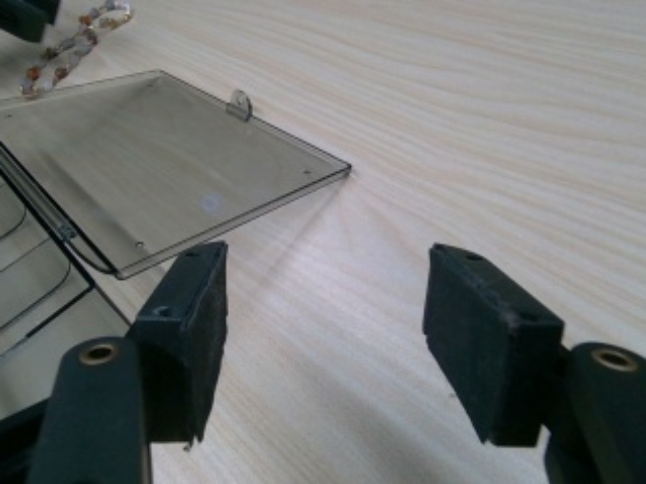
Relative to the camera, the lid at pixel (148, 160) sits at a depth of 24.8 cm.
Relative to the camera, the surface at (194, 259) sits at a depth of 8.9 cm.
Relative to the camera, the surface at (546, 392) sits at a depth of 7.4 cm.
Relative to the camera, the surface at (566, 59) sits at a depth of 25.8 cm.
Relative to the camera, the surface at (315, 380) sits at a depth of 15.6 cm.
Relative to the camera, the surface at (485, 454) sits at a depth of 13.7 cm.
